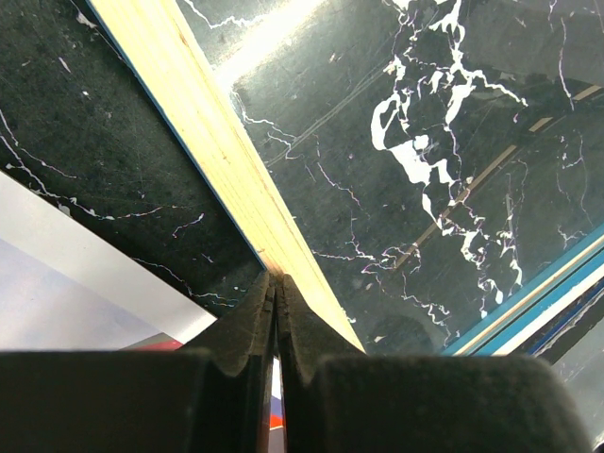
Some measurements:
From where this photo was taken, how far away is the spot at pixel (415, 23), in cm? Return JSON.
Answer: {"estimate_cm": 15}
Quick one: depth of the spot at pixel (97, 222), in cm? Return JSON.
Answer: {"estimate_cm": 13}
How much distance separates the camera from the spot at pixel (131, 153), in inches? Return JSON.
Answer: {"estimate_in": 5}
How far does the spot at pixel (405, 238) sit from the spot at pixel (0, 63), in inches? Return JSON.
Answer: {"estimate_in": 7}
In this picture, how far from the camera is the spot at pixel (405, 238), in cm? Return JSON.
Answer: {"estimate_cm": 20}
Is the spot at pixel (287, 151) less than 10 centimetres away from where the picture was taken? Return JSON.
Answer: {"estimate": false}
